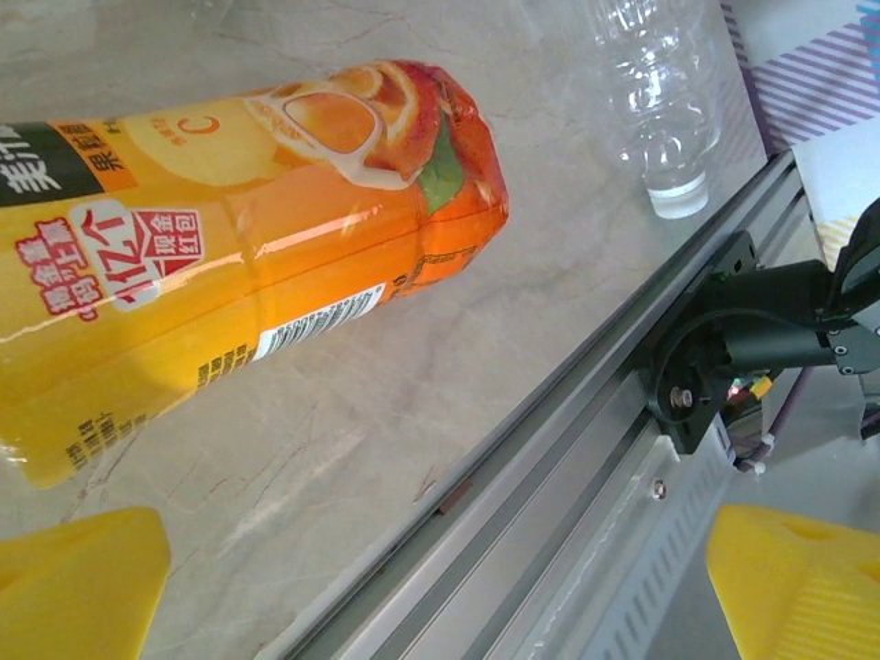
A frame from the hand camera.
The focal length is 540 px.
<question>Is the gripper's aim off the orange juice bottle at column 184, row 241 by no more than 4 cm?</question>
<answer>no</answer>
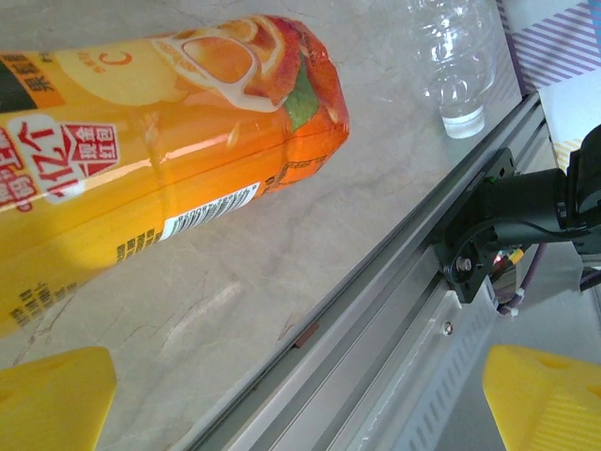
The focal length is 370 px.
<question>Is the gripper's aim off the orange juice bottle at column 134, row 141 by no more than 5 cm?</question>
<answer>no</answer>
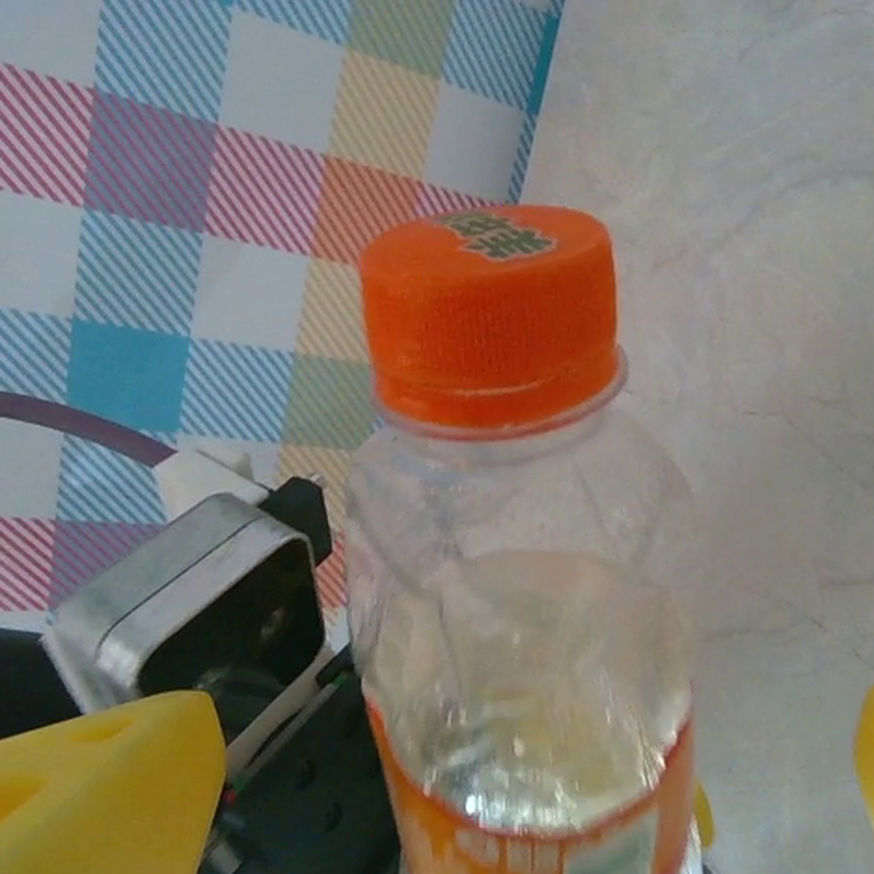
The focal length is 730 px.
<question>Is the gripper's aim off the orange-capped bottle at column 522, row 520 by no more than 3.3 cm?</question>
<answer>yes</answer>
